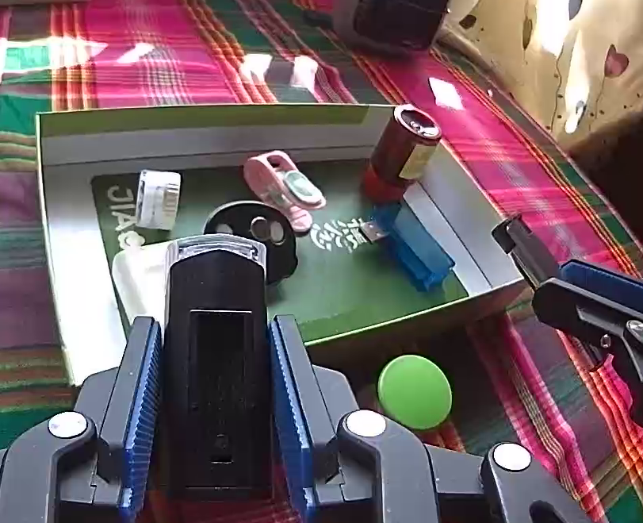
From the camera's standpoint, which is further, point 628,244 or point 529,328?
point 628,244

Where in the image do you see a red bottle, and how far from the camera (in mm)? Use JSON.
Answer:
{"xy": [401, 153], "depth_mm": 271}

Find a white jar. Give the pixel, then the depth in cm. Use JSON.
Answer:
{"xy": [159, 198], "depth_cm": 20.8}

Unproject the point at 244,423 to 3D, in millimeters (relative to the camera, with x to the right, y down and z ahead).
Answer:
(-16, 36, 105)

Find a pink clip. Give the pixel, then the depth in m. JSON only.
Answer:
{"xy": [282, 185], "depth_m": 0.252}

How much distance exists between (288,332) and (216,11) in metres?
0.413

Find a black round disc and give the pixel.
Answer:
(262,232)

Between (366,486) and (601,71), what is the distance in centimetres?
73.8

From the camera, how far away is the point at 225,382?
4.21 inches

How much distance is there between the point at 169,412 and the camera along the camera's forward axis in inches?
4.02

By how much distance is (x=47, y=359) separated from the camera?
16.8 cm

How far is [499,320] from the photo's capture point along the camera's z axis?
277 millimetres

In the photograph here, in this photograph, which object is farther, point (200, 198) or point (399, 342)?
point (200, 198)

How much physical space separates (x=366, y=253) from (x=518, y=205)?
172mm

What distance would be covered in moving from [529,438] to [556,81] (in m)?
0.559

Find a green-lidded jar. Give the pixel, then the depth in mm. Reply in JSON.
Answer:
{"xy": [415, 389], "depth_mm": 189}

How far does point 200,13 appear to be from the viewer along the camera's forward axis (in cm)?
41.0

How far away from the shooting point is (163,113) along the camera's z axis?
23.7 cm

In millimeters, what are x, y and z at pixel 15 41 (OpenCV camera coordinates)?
(-227, -166, 290)

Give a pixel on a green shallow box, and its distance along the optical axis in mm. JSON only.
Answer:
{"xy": [211, 121], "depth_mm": 256}

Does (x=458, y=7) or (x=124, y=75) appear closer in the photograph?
(x=124, y=75)

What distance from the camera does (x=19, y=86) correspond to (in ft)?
0.823

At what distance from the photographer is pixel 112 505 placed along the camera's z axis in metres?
0.065
